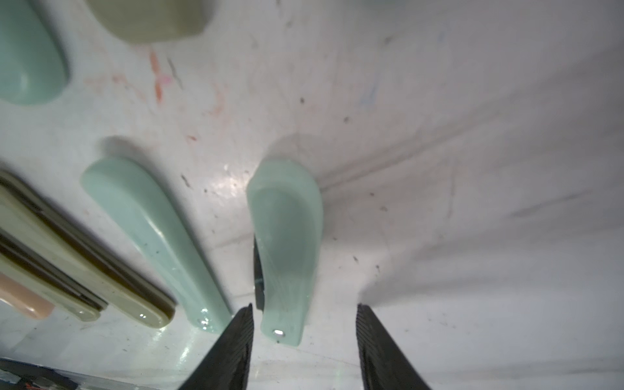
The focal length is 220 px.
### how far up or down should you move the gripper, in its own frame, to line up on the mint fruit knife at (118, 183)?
up by 60 millimetres

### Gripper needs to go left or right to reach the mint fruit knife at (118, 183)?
left

